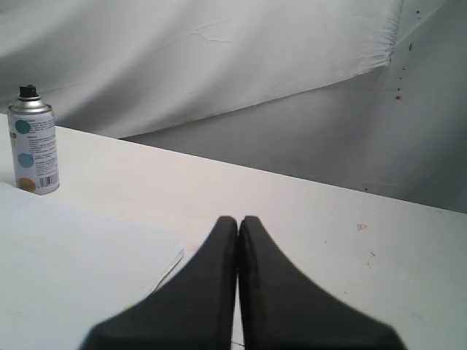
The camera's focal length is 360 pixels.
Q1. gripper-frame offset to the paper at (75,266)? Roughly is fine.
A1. 19 cm left; 20 cm down; 26 cm forward

